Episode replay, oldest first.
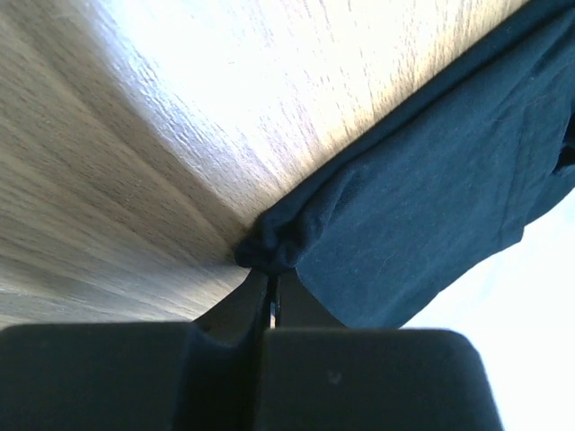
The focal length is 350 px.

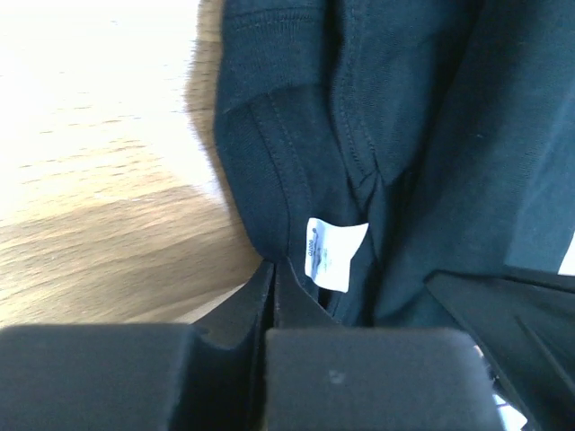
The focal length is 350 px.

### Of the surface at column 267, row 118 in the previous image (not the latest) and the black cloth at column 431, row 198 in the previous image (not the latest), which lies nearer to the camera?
the surface at column 267, row 118 in the previous image (not the latest)

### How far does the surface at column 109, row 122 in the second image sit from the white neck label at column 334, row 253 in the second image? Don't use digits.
ten centimetres

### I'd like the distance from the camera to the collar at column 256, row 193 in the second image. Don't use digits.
thirteen centimetres

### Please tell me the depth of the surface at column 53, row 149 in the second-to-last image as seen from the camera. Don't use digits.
eight centimetres

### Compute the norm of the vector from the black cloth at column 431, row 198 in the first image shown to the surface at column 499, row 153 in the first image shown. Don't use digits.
five centimetres

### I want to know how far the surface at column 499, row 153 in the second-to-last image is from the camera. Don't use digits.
twenty centimetres

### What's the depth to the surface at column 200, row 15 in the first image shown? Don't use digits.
eight centimetres

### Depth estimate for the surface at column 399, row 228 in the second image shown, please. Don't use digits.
seventeen centimetres

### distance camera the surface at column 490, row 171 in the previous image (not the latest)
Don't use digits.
twenty-one centimetres

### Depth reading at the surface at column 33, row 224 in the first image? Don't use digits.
nine centimetres

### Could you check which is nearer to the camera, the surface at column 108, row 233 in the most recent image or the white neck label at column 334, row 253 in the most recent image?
the surface at column 108, row 233 in the most recent image

